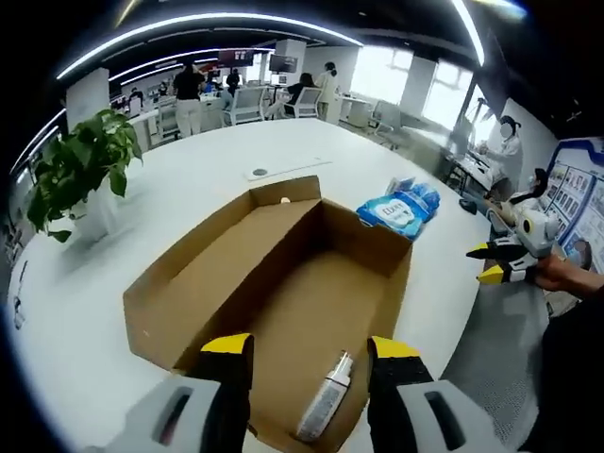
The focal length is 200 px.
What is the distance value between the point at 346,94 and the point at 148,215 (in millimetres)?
4920

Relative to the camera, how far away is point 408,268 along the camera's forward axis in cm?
22.9

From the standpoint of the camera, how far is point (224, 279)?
199 mm

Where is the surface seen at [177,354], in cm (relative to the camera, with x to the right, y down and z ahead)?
(-11.6, 9.4, 12.5)

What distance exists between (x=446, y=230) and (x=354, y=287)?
0.37 metres

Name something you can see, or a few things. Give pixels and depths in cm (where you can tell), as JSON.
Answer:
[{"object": "potted green leafy plant", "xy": [75, 171]}, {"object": "cardboard box", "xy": [283, 283], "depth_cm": 29.0}]

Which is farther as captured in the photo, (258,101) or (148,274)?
(258,101)

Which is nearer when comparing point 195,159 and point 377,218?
point 377,218

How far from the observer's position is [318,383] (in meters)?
0.20

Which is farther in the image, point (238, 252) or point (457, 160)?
point (457, 160)

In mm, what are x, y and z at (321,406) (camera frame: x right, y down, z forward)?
(11, 168, 160)

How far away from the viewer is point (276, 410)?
170mm

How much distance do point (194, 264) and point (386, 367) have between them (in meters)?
0.28

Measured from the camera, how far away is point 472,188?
1.36m

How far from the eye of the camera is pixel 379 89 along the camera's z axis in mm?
3276

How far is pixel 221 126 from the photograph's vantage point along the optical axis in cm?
222.2

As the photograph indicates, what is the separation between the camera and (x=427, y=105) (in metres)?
2.89

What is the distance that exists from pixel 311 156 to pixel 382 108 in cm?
290.8
